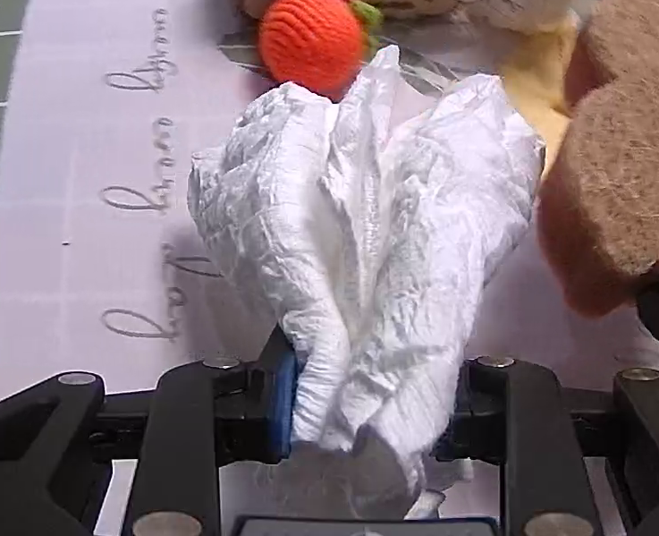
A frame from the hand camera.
nearer to lens (point (606, 87) / point (204, 60)): point (606, 87)
measured depth of point (14, 7): 274 millimeters
Euclidean point (561, 206)–point (469, 257): 41 millimeters
